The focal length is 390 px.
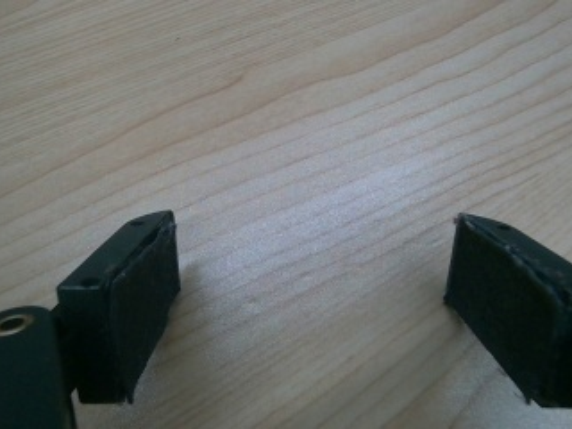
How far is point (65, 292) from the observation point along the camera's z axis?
60 millimetres

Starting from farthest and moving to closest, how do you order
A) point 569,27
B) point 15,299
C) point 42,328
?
point 569,27
point 15,299
point 42,328

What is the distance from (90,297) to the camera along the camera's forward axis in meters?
0.06

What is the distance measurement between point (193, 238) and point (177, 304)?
0.03 m

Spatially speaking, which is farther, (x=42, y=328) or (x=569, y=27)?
(x=569, y=27)

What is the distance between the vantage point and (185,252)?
0.14 meters

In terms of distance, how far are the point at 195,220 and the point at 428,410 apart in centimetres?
10.4

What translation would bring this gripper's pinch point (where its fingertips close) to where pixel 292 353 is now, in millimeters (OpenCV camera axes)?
(-5, 37, 11)

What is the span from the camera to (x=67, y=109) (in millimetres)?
162

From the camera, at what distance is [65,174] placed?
138 mm

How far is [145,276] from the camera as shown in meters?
0.08

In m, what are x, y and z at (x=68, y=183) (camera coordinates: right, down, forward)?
(-0.077, -0.011, 0.136)

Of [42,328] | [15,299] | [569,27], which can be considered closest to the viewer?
[42,328]

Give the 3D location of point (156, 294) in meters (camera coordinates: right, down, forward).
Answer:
(-0.027, 0.017, 0.081)

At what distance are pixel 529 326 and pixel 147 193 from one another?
0.418ft

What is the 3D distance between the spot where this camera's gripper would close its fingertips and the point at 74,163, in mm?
95

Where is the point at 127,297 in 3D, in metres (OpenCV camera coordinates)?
(-0.028, 0.015, 0.068)

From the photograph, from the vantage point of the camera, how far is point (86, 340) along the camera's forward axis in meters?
0.06

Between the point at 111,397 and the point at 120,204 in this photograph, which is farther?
the point at 120,204

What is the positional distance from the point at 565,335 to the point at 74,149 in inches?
6.33

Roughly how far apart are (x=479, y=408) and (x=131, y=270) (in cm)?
12.3

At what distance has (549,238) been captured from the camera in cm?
15.5

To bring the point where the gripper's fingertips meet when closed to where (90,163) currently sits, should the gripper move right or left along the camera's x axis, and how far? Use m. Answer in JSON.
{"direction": "left", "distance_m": 0.082}

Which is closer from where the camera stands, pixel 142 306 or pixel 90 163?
pixel 142 306

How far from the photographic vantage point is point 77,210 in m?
0.13

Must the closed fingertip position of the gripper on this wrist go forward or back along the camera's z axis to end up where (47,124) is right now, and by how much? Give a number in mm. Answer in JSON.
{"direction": "forward", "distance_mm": 38}
